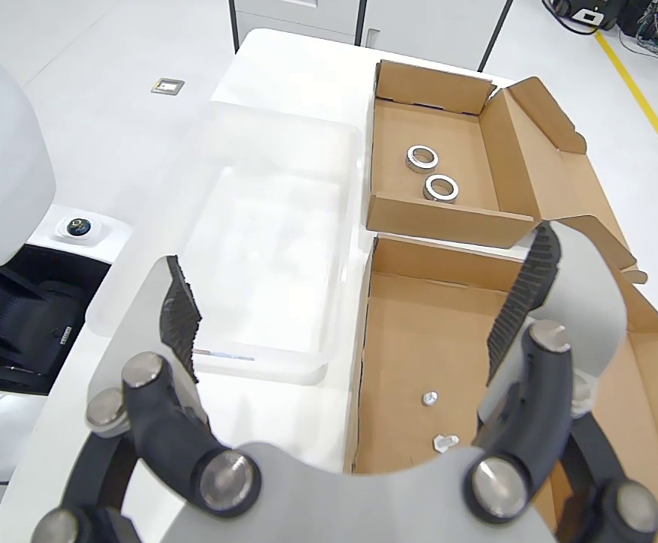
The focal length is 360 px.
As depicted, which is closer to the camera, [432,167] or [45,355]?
[432,167]

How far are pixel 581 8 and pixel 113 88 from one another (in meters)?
3.418

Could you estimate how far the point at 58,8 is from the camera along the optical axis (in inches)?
78.85

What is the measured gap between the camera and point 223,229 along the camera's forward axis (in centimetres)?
45.7

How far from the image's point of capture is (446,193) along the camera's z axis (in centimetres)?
51.9

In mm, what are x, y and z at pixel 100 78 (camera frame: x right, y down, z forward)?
(-1107, -927, 1724)

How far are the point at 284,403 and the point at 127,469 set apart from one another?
292 mm

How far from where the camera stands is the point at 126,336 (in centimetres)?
9.8

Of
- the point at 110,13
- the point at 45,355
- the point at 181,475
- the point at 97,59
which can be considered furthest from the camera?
the point at 110,13

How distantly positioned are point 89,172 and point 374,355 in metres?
1.506

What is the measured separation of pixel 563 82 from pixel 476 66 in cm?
175.0

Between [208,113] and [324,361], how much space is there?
12.66 inches

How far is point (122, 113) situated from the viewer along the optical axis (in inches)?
63.62

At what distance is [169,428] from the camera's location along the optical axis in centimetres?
7.3

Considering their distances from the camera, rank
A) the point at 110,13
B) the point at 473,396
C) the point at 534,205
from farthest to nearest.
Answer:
the point at 110,13 > the point at 534,205 > the point at 473,396

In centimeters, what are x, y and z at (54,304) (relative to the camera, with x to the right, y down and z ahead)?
(-61.5, 7.2, 86.0)

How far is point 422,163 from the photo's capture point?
534mm

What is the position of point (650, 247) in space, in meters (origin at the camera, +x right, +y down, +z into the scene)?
(1.451, -0.096, 1.444)

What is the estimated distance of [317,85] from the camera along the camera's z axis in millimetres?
632

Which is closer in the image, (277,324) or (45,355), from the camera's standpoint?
(277,324)

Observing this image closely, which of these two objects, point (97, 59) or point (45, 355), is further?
point (97, 59)

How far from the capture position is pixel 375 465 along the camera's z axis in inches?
13.39

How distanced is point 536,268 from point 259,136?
440 mm
